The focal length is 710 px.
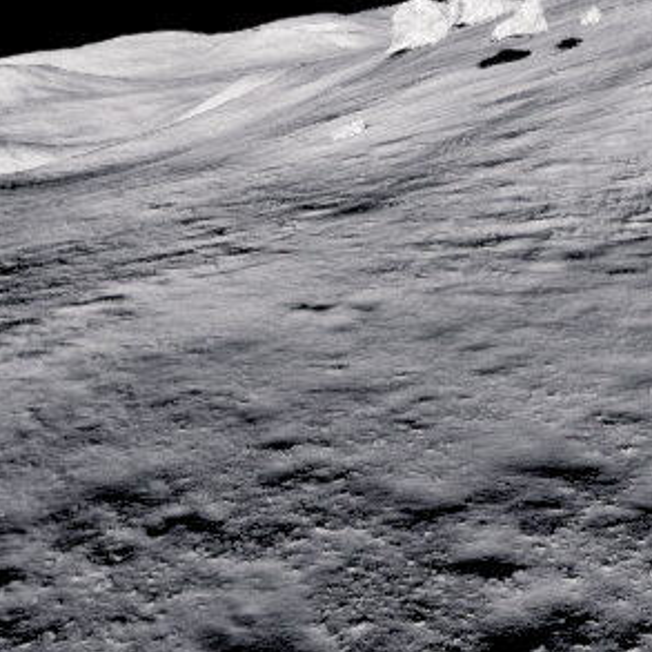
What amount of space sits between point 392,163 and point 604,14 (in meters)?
28.2

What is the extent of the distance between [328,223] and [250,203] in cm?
735

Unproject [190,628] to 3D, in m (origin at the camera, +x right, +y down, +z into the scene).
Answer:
(-1.40, 3.08, 7.14)

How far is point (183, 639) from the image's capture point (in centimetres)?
700

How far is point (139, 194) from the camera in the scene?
135 feet

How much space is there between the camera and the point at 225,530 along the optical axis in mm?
8688

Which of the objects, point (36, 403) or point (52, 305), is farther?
point (52, 305)

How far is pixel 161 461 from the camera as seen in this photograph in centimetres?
1075

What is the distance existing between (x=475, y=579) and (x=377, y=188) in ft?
71.1

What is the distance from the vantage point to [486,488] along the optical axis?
8577 millimetres

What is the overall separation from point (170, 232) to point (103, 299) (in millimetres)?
8288

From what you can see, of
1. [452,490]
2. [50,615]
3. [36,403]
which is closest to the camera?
[50,615]

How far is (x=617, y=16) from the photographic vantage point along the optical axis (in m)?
46.4

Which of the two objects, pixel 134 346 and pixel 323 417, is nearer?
pixel 323 417

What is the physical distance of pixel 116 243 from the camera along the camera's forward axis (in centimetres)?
2899

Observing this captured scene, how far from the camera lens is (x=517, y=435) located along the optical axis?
964 centimetres

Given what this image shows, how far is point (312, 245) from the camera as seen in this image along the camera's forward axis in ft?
72.6

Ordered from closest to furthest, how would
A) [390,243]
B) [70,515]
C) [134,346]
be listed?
[70,515], [134,346], [390,243]

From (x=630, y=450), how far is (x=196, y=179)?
35566mm

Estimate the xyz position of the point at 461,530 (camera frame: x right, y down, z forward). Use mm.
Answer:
(1459, 2247, 7896)

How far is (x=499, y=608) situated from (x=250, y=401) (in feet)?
21.1

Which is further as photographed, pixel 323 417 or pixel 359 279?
pixel 359 279

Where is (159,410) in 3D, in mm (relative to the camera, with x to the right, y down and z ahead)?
(-3042, 1527, 12636)
